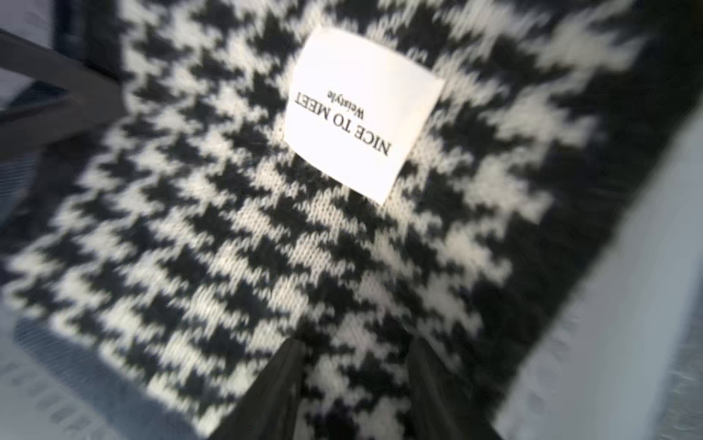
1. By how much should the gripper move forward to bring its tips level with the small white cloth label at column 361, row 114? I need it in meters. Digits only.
0.024
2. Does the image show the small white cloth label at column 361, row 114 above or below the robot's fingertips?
above
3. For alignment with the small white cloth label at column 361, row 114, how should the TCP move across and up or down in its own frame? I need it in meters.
0.003 right, 0.080 up
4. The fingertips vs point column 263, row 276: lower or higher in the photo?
lower
